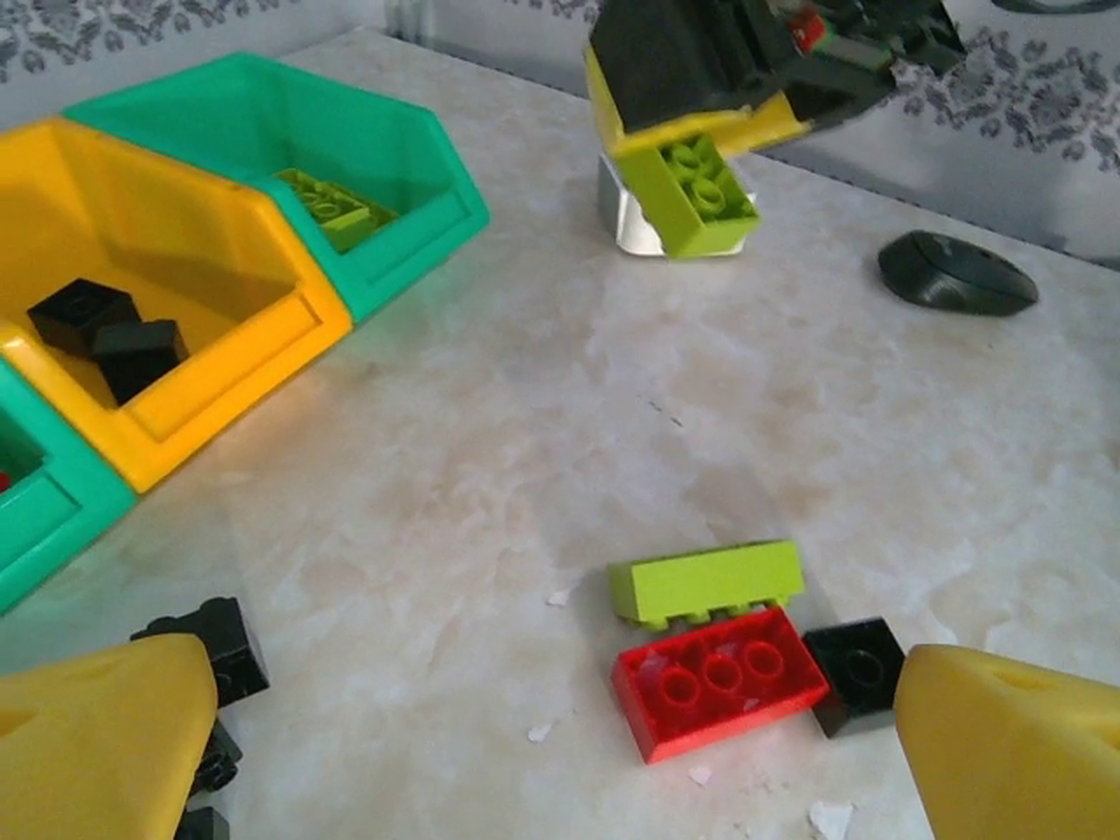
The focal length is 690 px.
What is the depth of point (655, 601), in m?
0.236
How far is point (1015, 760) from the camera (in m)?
0.072
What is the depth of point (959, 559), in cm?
29.5
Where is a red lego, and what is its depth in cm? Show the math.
Pixel: (702, 686)
Edge pixels: (623, 713), (805, 650)
Apparent size = sqrt((805 - 623)^2 + (713 - 650)^2) = 193 px
True size ≈ 6.6 cm
Distance = focal length * true size / apparent size = 690 * 6.6 / 193 = 23.6 cm
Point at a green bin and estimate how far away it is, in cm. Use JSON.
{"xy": [247, 118], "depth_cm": 41.9}
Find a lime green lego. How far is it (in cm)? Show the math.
Pixel: (658, 590)
Edge pixels: (613, 600), (800, 573)
Apparent size = sqrt((800 - 613)^2 + (600 - 573)^2) = 189 px
True size ≈ 6.8 cm
Distance = focal length * true size / apparent size = 690 * 6.8 / 189 = 24.8 cm
